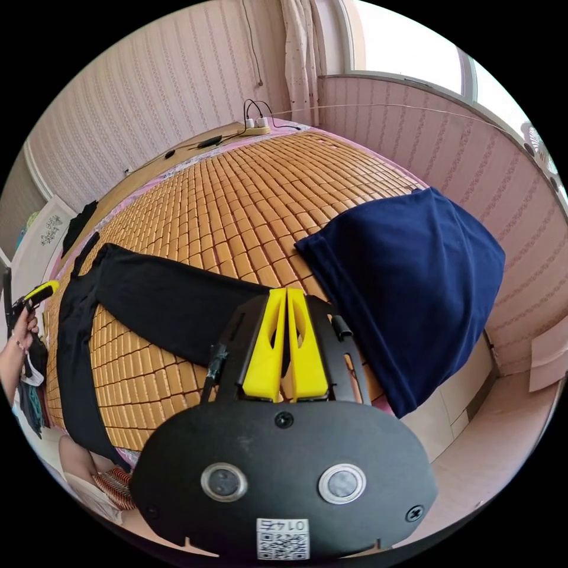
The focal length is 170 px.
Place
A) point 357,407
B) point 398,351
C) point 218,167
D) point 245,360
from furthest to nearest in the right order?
point 218,167 → point 398,351 → point 245,360 → point 357,407

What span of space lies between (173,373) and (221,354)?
15.5cm

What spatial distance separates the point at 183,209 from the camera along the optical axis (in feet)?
1.04

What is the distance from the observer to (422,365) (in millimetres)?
106

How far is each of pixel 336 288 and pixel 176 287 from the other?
214mm

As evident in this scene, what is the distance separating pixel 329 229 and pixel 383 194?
19.1 centimetres

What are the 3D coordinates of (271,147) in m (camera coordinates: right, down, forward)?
(-0.048, -0.489, 0.448)

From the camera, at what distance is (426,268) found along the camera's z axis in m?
0.12

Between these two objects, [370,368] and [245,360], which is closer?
[245,360]

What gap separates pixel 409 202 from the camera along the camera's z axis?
16.9 cm

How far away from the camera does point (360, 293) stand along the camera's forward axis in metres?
0.15

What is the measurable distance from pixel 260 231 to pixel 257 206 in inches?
2.82

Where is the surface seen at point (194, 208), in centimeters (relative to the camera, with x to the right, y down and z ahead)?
(-19.9, -17.6, 30.8)

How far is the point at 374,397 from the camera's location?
125 millimetres

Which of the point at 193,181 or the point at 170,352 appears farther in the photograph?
the point at 193,181

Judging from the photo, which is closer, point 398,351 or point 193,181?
point 398,351

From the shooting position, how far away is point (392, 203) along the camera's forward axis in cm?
16.9

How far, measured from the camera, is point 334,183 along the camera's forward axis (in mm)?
289

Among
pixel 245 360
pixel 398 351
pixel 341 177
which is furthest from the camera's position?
pixel 341 177

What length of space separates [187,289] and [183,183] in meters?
0.44

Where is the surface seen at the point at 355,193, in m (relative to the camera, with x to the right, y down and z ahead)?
(0.132, -0.180, 0.266)

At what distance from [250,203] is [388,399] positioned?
0.35 metres

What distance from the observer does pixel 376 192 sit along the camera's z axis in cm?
26.1
